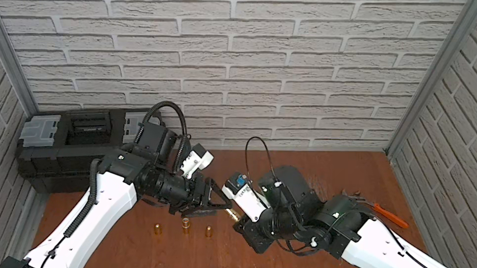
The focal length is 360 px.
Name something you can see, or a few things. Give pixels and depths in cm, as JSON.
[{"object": "orange handled pliers", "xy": [389, 215], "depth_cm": 105.5}, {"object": "black grey toolbox", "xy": [71, 142], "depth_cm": 102.8}]
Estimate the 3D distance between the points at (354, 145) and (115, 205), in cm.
100.3
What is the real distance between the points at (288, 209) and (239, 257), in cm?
44.2
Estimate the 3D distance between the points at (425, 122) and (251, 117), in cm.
52.7
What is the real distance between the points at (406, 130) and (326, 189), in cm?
33.4
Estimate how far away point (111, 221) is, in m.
0.535
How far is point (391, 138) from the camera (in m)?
1.236
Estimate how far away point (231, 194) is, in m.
0.665
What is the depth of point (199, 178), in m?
0.679
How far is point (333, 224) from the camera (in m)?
0.504
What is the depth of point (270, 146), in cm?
126.6
